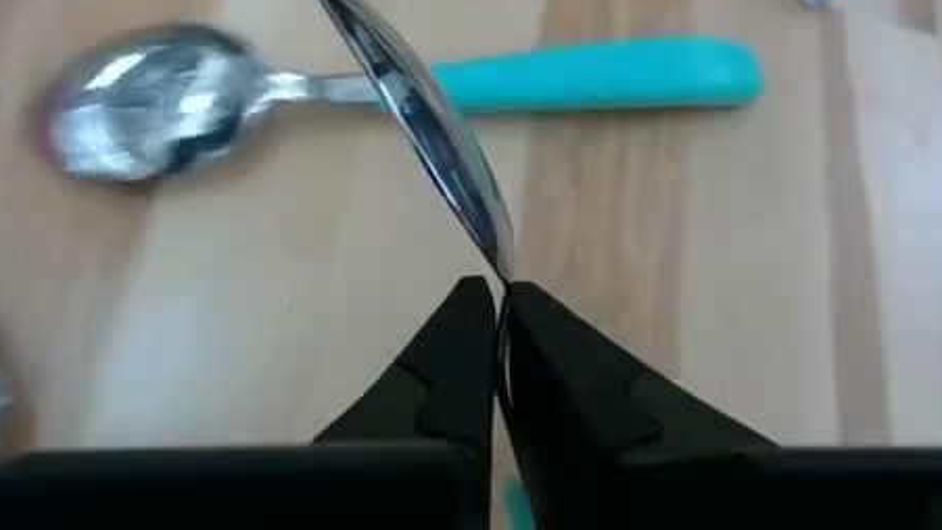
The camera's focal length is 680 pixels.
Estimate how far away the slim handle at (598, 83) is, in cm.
17.8
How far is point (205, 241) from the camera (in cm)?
15.6
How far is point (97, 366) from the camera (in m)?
0.14
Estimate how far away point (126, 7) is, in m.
0.17
